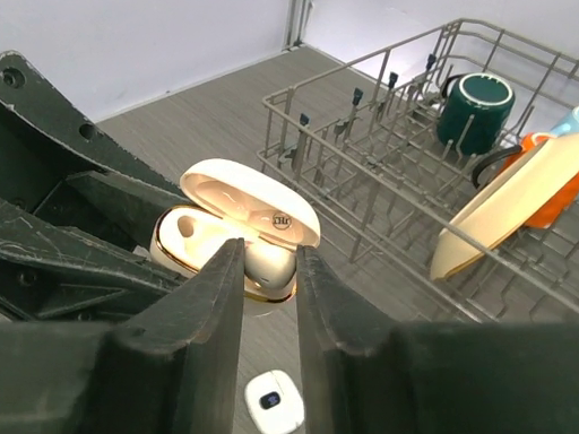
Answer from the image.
Tell me the distance from the viewpoint to the socket at pixel <180, 229>. A rough figure will do. 15 cm
closer one? the spot at <202, 133> / the closed white case at pixel <275, 404> the closed white case at pixel <275, 404>
Which one's further back, the spot at <493, 233> or the earbud at pixel <270, 259>? the spot at <493, 233>
Tell me the distance between the camera and the spot at <242, 115>. A rough figure will do. 70 cm
How much is the distance from the closed white case at pixel <275, 404> to the earbud at pixel <270, 259>? A rough figure will do. 27 cm
